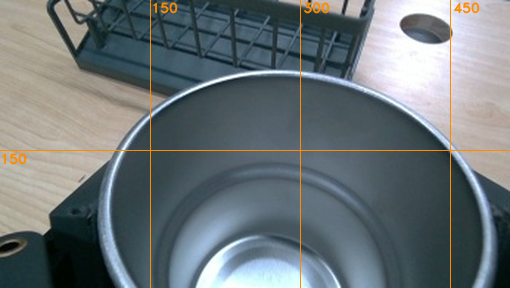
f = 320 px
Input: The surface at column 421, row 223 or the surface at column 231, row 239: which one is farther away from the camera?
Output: the surface at column 231, row 239
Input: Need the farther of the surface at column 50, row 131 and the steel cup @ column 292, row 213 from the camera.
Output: the surface at column 50, row 131
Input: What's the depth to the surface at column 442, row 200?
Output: 7.6 cm
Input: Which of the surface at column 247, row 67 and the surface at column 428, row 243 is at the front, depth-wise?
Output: the surface at column 428, row 243
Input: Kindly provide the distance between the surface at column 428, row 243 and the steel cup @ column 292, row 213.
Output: 4.5 cm
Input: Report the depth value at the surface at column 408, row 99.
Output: 26.6 cm
